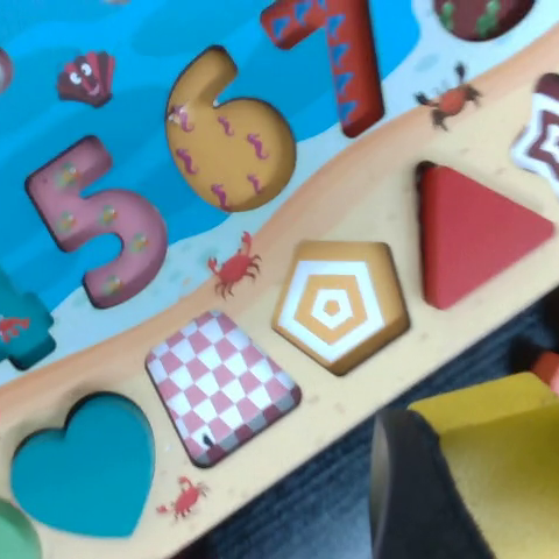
A lid slides in horizontally and hides the teal heart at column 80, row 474 only after hiding the red triangle. From which side of the image does it enter: left or right?

Right

Sweeping your eyes across the image from left to right, which do you reach first, the red triangle or the checkered square?

The checkered square

If the image is split into two equal columns numbered 0 and 1 from the left, which holds the teal heart, column 0 or column 1?

Column 0

Plotting raw top-origin pixel (x, y) centers on a standard y-up chart, which point sits nearer the chart's bottom, the red triangle or the checkered square?

The red triangle

